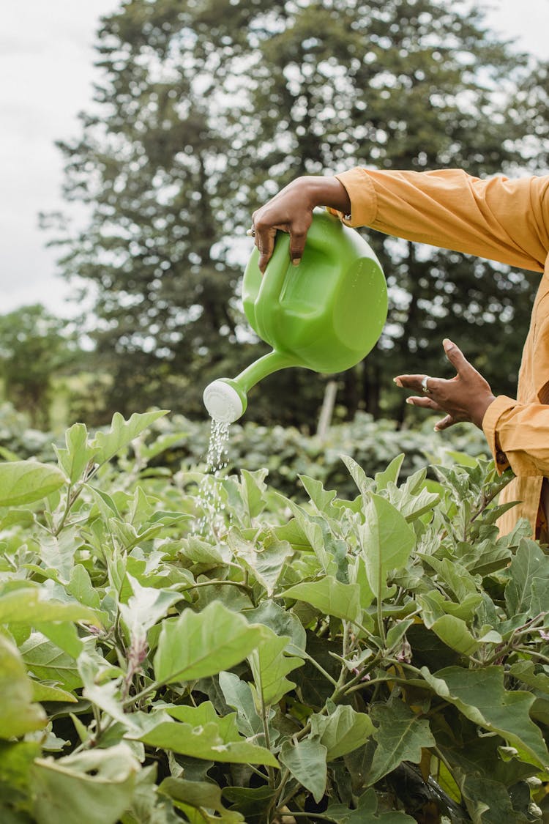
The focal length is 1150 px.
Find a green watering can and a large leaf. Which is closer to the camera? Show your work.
Green watering can: pixel (307, 310), depth ≈ 199.6 cm
Large leaf: pixel (200, 739), depth ≈ 118.8 cm
Depths: 118.8 < 199.6
Closer to the camera: large leaf
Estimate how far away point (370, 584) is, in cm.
135.6
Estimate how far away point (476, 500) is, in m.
1.674
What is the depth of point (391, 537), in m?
1.323
